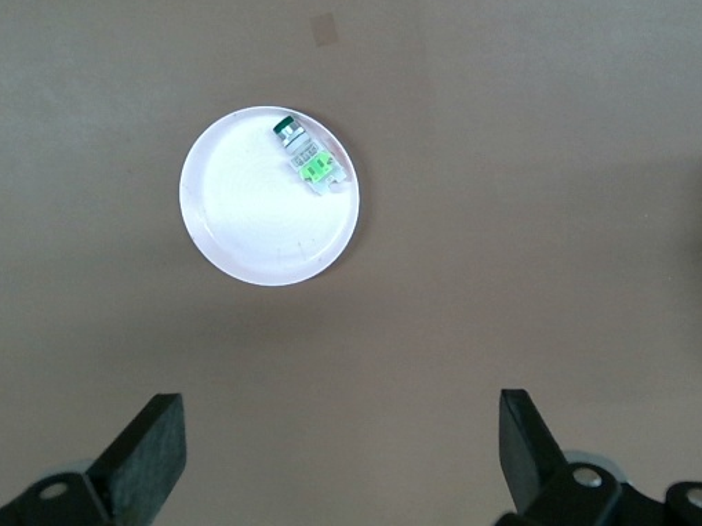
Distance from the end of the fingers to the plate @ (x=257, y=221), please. 41.9 cm
